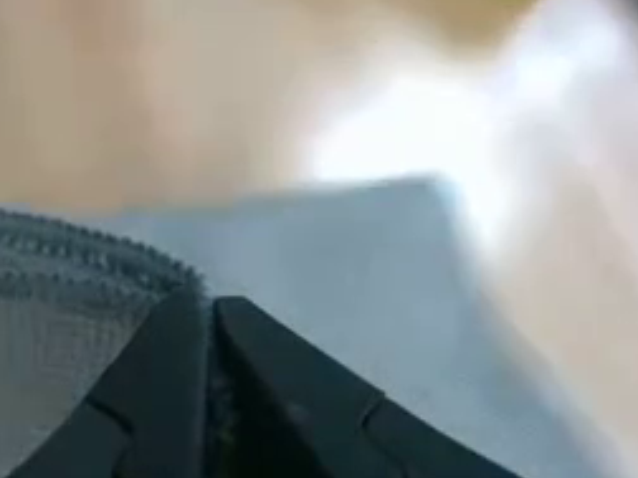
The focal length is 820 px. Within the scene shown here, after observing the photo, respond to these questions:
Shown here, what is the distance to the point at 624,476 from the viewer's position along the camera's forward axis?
32.5 centimetres

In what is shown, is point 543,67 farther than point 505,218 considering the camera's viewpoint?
Yes

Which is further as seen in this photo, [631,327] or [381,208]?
[631,327]

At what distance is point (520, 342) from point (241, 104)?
0.138 m

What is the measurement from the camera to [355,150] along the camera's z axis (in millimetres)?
339

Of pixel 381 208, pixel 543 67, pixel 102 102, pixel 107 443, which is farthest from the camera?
pixel 543 67

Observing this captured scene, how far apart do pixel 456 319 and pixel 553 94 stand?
203mm

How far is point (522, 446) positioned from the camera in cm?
29.9

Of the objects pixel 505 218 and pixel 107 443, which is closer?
pixel 107 443

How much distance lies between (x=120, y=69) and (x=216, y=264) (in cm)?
8.2

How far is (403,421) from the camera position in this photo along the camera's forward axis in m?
0.074

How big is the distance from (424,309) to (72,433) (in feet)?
0.817

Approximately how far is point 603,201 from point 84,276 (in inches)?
14.36

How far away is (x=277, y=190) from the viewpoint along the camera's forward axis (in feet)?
0.973

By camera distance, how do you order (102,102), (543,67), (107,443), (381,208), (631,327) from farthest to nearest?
(543,67), (631,327), (381,208), (102,102), (107,443)

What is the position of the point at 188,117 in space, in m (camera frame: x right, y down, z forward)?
(-0.047, -0.044, 0.290)

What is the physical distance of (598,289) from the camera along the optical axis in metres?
0.386

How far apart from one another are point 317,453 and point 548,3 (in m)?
0.526

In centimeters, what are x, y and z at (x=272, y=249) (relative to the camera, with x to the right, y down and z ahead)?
(-1.7, 0.3, 27.7)

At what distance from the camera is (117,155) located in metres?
0.260

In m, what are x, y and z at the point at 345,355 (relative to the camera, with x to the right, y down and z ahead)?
(0.007, 0.037, 0.272)

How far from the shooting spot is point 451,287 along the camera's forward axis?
0.325m

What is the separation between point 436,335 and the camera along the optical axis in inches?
12.00
